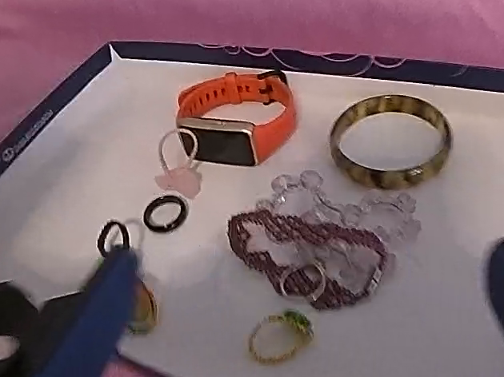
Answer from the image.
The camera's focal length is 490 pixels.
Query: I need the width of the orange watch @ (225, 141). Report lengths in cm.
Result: 6.2 cm.
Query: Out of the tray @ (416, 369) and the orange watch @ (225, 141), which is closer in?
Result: The tray.
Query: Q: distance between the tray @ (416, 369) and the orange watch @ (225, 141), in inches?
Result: 5.5 in.
